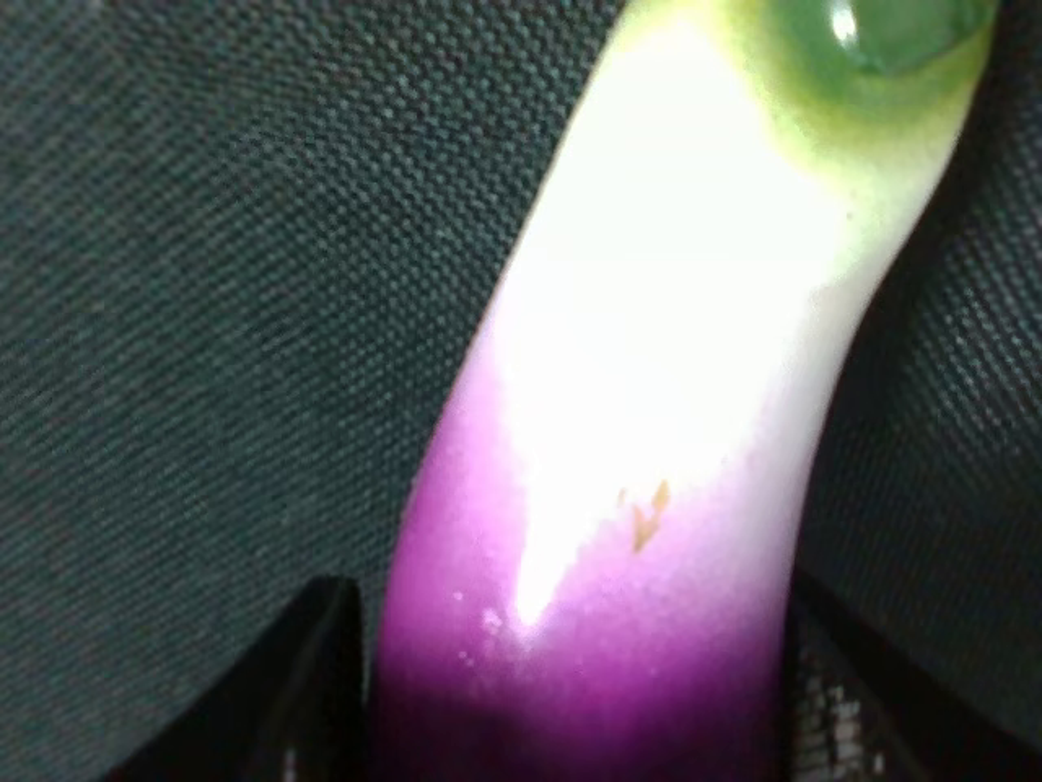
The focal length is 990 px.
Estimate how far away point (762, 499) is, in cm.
8.8
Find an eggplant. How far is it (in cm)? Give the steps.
Location: (652, 409)
Edge pixels: (479, 330), (819, 429)
Apparent size = √((819 − 479)² + (429 − 330)²) = 354 px
True size ≈ 3.2 cm
Distance = focal length × true size / apparent size = 990 × 3.2 / 354 = 8.9 cm
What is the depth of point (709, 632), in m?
0.087
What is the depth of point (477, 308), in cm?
13.3
